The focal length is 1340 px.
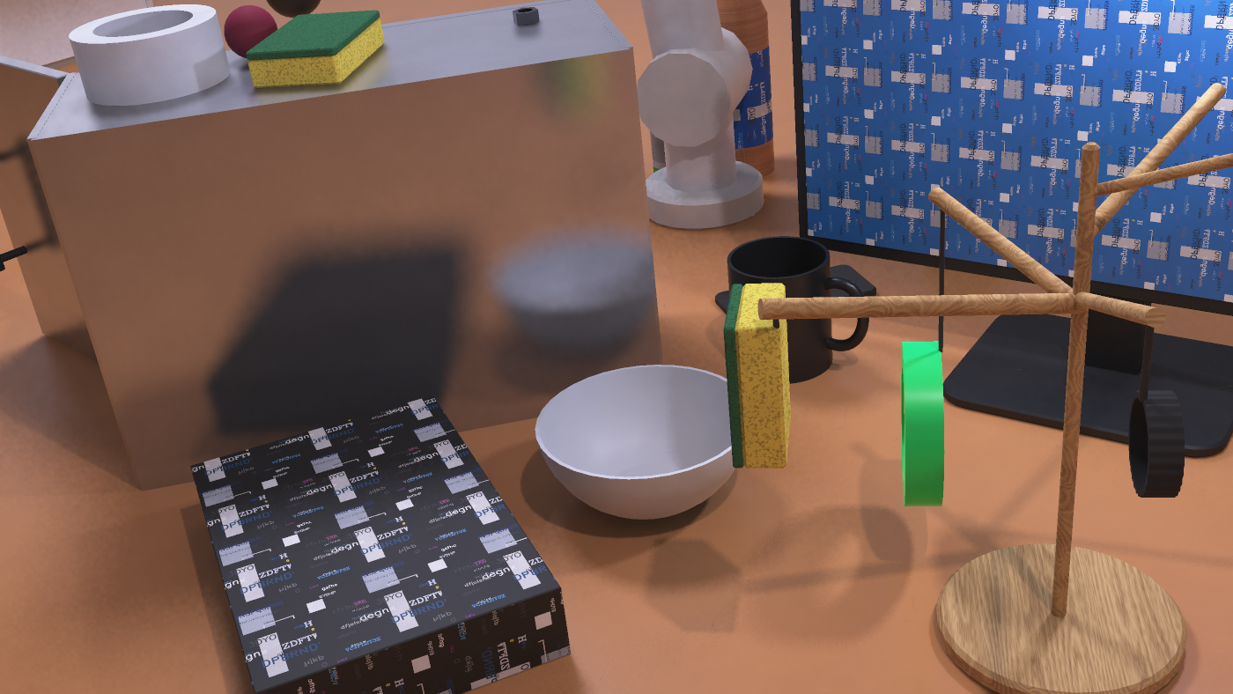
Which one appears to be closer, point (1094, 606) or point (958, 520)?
point (1094, 606)

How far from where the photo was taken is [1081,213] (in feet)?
2.330

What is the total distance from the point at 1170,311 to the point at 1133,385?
159 mm

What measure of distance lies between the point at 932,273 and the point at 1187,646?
0.554 m

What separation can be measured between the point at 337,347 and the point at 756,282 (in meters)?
0.346

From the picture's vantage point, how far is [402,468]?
98.8cm

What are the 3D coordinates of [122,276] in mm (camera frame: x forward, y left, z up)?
(1017, 375, 53)

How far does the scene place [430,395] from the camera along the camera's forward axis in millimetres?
1113

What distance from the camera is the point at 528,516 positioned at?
101.4 centimetres

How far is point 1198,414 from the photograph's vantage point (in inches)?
40.46

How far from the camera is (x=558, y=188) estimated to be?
1053 mm

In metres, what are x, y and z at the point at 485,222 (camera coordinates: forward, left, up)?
(1.054, 0.103, 0.098)

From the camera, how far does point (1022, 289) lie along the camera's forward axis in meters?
1.263

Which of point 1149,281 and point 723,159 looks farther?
point 723,159

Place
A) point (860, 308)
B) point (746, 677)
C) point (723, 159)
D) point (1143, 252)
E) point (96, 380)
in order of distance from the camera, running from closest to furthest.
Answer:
point (860, 308) → point (746, 677) → point (1143, 252) → point (96, 380) → point (723, 159)

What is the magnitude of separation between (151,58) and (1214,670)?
83.9cm

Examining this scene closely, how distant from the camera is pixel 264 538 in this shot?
3.036ft
